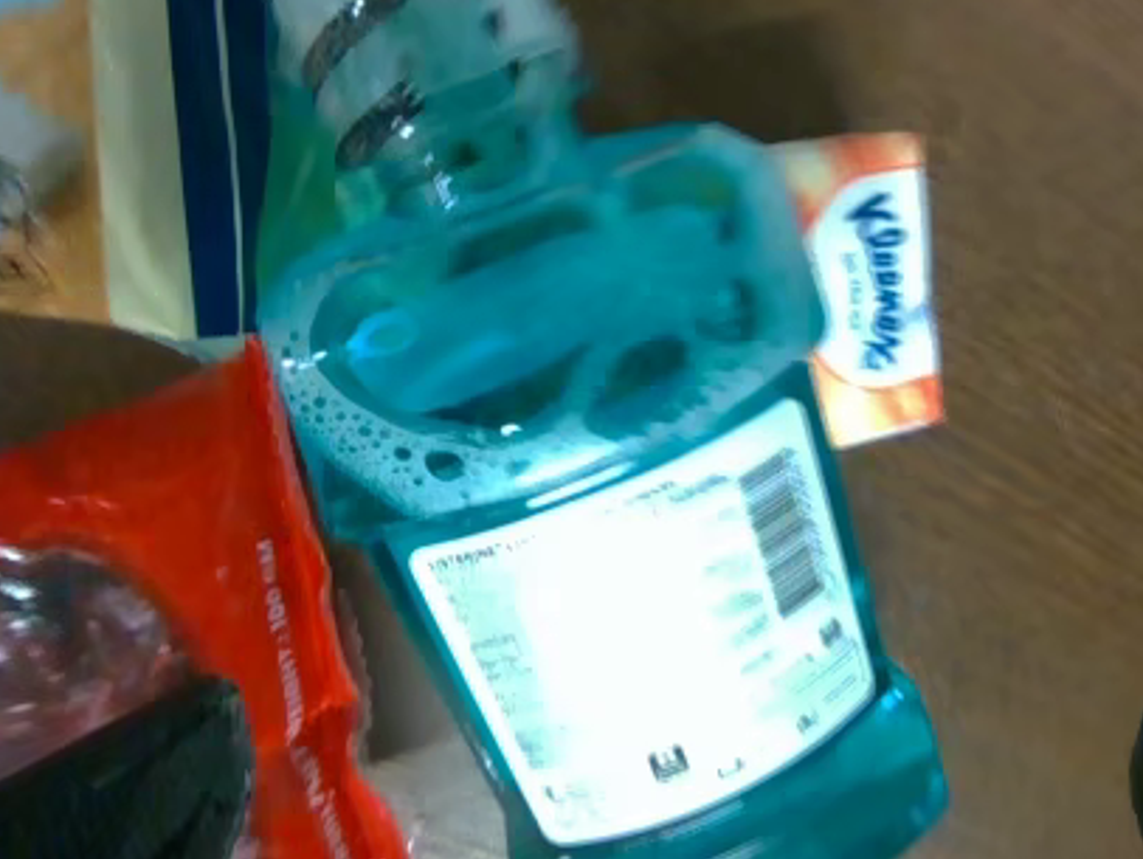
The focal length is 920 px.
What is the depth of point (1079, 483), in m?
0.20
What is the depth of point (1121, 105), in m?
0.20
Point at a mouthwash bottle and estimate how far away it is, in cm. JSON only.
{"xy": [541, 314], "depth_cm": 11.4}
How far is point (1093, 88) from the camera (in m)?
0.20
